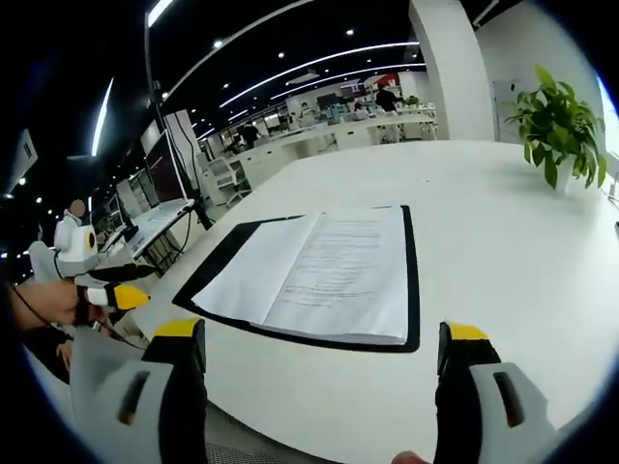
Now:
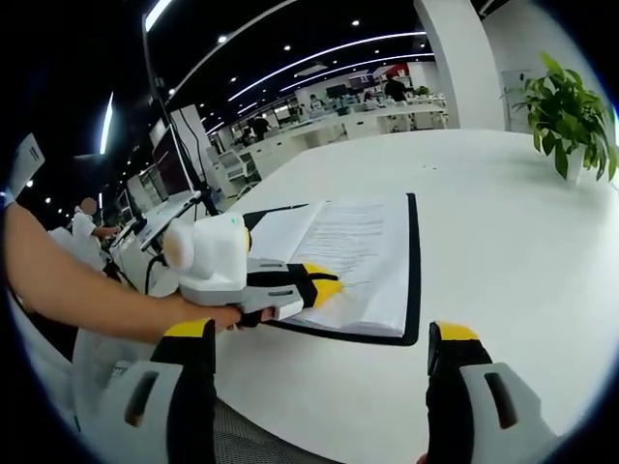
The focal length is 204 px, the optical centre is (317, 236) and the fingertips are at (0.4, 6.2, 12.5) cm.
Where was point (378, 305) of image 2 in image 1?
[378, 314]
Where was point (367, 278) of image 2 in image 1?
[366, 289]
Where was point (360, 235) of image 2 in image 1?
[358, 247]
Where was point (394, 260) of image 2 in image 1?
[391, 271]
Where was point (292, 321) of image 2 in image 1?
[292, 332]
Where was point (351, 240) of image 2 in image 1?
[349, 252]
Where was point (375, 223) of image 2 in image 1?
[372, 236]
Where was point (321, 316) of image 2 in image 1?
[322, 326]
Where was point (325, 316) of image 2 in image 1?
[326, 326]
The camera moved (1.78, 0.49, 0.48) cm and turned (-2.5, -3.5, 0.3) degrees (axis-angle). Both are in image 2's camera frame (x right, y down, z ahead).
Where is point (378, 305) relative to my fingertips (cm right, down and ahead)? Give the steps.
In image 1: (378, 314)
Lens distortion: too large to triangulate
Depth by eye ~ 20.9 cm
Right of the camera ~ 6.7 cm
Down from the camera ~ 7.6 cm
From the fingertips = (right, down, depth) - fingertips = (6.7, 7.6, 20.9) - (0.4, 6.2, 12.5) = (6.3, 1.4, 8.4) cm
If I closed now, would that point be between the fingertips? no
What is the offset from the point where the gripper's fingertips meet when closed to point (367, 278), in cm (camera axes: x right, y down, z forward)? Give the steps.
In image 1: (366, 289)
Lens distortion: too large to triangulate
Depth by eye ~ 24.9 cm
Right of the camera ~ 6.3 cm
Down from the camera ~ 5.4 cm
From the fingertips = (right, down, depth) - fingertips = (6.3, 5.4, 24.9) - (0.4, 6.2, 12.5) = (5.9, -0.8, 12.4) cm
If I closed now, would that point be between the fingertips? no
